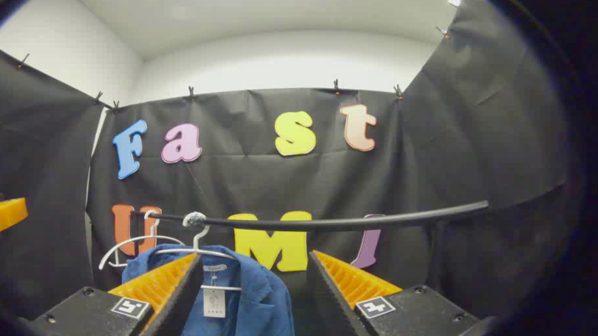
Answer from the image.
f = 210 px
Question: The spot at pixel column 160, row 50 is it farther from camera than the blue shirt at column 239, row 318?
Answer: Yes.

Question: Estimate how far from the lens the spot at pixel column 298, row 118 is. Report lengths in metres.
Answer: 1.041 metres.

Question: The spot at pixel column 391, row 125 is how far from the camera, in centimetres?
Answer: 112.0 centimetres.

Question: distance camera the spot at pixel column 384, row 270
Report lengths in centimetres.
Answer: 83.3 centimetres.

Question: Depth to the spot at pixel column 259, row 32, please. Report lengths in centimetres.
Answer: 184.8 centimetres.

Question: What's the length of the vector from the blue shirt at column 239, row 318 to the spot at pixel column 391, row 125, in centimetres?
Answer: 120.9 centimetres.

